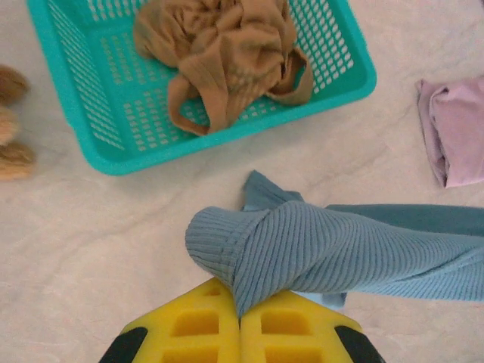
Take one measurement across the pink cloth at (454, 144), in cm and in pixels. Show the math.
Physical size: about 17.1 cm
Edge pixels: (450, 82), (457, 185)
Size in the image = sqrt((457 - 450)^2 + (185 - 82)^2) = 103 px
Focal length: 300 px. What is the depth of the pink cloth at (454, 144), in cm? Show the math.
Depth = focal length * physical size / size in the image = 300 * 17.1 / 103 = 49.8 cm
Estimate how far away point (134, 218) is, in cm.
37.8
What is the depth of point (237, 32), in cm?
34.6
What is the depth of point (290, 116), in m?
0.331
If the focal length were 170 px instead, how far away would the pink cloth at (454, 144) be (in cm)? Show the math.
Depth = focal length * physical size / size in the image = 170 * 17.1 / 103 = 28.2 cm
